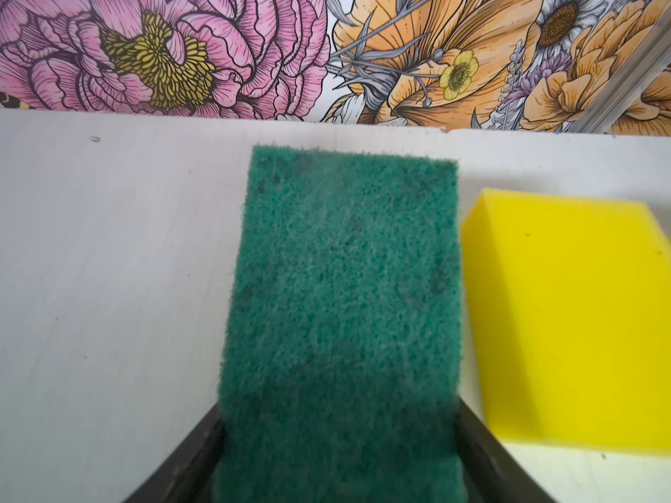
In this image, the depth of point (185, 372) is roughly 109 millimeters.
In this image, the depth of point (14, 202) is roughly 143 millimeters.
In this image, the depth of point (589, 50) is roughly 427 millimeters.
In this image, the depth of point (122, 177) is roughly 153 millimeters.
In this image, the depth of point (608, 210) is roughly 114 millimeters.
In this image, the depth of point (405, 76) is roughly 378 millimeters.
